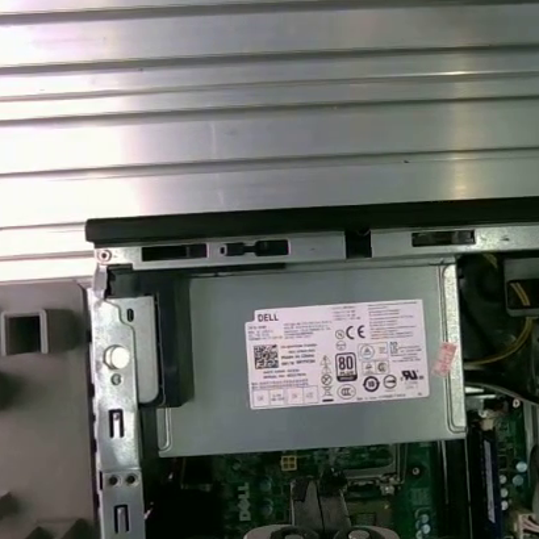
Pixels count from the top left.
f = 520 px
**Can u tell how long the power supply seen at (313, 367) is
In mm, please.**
In the real world, the longest dimension of the power supply seen at (313, 367) is about 107 millimeters.

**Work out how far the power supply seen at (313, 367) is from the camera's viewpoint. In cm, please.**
The distance from the camera to the power supply seen at (313, 367) is 22.4 centimeters.

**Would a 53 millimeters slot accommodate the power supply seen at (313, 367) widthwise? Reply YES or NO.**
NO.

